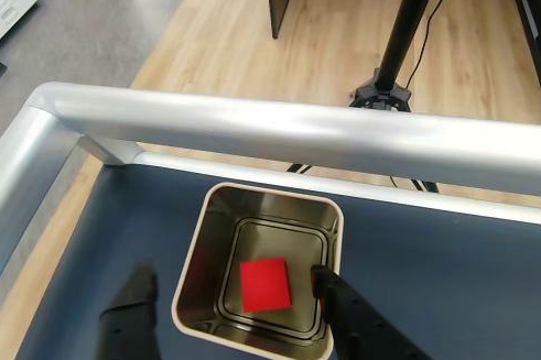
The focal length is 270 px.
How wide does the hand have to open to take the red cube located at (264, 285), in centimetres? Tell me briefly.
roughly 3.0 centimetres
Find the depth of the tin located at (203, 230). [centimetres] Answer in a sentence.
The tin located at (203, 230) sits about 14.9 centimetres away.
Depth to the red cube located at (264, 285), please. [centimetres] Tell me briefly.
17.4 centimetres.
